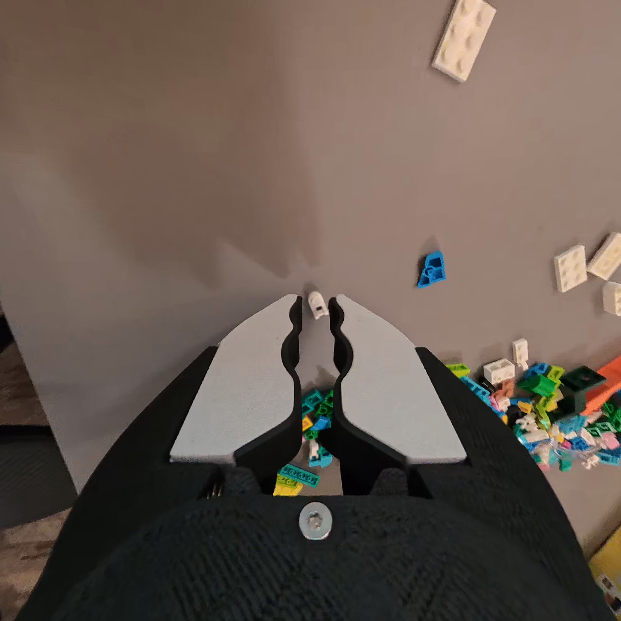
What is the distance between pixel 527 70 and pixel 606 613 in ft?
0.60

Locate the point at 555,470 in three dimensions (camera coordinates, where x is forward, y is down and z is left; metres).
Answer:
(0.257, 0.145, -0.222)

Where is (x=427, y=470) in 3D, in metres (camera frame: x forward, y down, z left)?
(0.060, 0.034, -0.025)

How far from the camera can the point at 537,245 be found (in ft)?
0.54

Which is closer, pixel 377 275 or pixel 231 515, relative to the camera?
pixel 231 515

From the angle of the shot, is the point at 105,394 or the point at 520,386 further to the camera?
the point at 520,386

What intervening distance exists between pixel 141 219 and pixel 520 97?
17.9 cm

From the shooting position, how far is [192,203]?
0.13 metres

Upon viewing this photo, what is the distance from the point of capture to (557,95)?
5.32 inches

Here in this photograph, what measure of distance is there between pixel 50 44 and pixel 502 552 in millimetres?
187

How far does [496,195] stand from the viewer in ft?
0.49

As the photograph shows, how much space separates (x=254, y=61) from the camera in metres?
0.12

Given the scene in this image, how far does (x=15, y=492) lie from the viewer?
7.76 inches

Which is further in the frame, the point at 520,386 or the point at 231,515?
the point at 520,386

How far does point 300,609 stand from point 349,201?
0.456 ft

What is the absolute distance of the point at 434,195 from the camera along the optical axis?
0.478 feet

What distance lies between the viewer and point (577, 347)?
200 mm

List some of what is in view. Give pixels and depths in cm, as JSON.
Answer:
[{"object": "table", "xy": [195, 137], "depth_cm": 12.3}, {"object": "white plate", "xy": [463, 35], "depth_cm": 11.8}]
